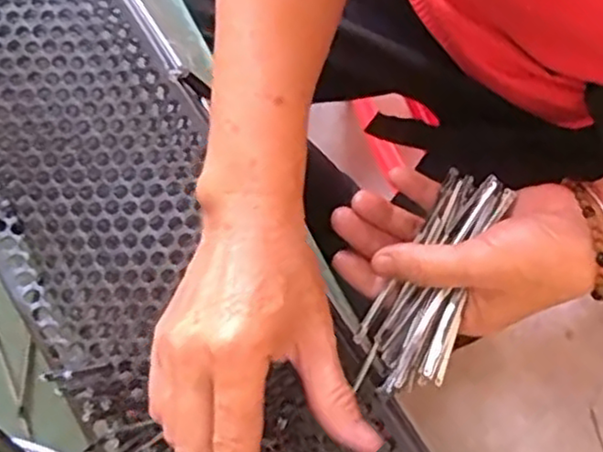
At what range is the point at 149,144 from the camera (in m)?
0.412

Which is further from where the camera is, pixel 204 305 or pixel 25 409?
pixel 25 409

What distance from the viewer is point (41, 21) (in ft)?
1.422

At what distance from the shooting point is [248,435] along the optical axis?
0.299 metres

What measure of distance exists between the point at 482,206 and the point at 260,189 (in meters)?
0.115

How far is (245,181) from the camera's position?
1.091 feet

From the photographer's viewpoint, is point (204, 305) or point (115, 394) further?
point (115, 394)

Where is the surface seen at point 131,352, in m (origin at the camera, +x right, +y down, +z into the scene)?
(-0.090, 0.067, 0.396)

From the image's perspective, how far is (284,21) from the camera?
0.337 metres

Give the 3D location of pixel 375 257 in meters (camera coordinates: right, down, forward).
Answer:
(0.039, 0.016, 0.355)

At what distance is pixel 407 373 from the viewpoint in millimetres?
344

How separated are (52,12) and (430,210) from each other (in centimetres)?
26.1

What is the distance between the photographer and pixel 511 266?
0.312 m

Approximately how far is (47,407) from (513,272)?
0.334 m

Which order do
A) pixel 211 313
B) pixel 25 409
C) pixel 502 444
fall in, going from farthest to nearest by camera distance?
pixel 502 444 → pixel 25 409 → pixel 211 313

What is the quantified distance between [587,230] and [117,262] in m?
0.256

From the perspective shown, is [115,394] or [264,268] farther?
[115,394]

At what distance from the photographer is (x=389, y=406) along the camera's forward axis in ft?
1.202

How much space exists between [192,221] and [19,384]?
0.188 m

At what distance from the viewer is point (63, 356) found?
40.2 cm

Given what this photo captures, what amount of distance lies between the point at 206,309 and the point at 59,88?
20.0 centimetres

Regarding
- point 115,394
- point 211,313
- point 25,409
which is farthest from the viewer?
point 25,409

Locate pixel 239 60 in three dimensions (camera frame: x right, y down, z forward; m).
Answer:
(-0.030, -0.083, 0.343)
